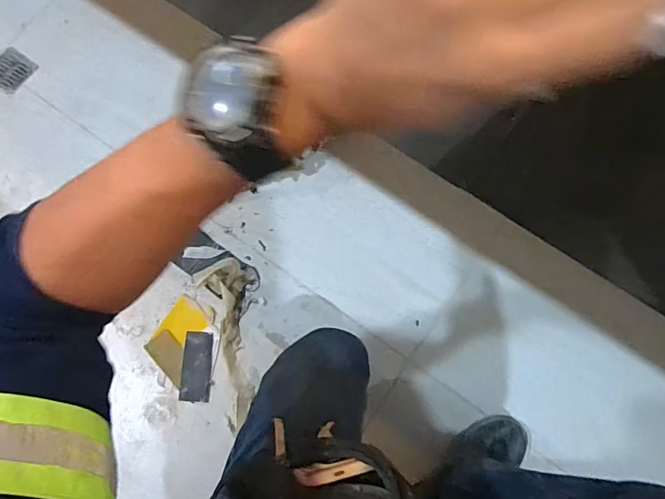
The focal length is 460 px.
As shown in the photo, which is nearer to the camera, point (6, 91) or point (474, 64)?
point (474, 64)

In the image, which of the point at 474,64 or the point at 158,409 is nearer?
the point at 474,64

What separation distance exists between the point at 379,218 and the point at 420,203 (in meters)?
0.099

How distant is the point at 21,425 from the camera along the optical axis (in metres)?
0.208

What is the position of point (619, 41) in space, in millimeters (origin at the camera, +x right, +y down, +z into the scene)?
(95, -69, 171)

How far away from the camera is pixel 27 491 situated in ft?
0.637

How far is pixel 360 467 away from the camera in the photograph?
0.412 m

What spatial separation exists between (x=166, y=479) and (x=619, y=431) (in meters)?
0.900

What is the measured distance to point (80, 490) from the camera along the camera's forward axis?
21.2cm

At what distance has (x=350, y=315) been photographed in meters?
0.972

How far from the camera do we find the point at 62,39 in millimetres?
1148

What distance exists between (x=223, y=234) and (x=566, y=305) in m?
0.746

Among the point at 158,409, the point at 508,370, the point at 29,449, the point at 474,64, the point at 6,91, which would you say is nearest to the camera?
the point at 474,64

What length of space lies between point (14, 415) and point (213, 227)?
31.70 inches

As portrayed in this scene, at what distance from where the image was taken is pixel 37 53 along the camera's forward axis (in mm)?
1144

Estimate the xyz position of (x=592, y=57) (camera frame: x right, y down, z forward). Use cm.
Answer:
(8.8, -6.5, 17.3)

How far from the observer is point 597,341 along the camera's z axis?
3.299ft

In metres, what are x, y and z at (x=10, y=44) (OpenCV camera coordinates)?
(-0.816, -0.515, 1.141)

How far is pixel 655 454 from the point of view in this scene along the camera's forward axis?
942 millimetres

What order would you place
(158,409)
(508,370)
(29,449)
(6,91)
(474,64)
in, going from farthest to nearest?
(6,91) → (508,370) → (158,409) → (29,449) → (474,64)

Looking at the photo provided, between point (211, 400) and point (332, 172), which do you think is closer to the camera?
point (211, 400)

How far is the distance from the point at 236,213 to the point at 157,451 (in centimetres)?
51.9

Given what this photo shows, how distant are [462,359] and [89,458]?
0.843 metres
